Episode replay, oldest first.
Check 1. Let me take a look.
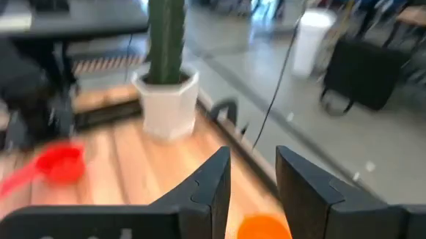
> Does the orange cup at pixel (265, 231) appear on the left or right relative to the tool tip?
right
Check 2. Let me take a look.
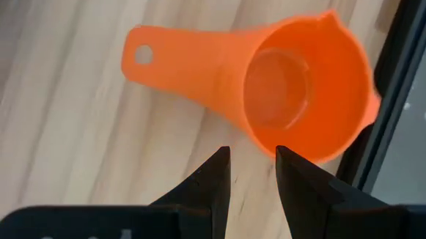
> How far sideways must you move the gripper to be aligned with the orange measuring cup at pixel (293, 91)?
0.035 meters right
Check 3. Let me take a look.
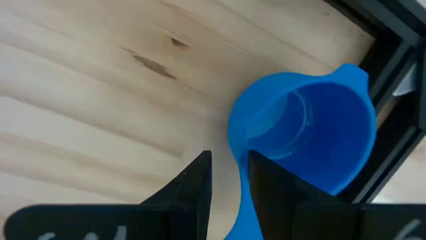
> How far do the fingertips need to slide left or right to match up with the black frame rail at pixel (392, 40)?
0.121 meters right
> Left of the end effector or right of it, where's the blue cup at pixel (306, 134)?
right
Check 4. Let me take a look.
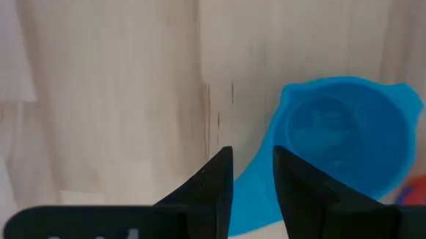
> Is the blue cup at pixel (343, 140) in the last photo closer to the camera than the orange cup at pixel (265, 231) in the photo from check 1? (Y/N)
Y
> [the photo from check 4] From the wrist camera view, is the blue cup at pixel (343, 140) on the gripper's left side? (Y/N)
N
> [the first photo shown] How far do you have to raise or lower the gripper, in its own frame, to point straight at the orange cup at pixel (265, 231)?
0.253 meters down
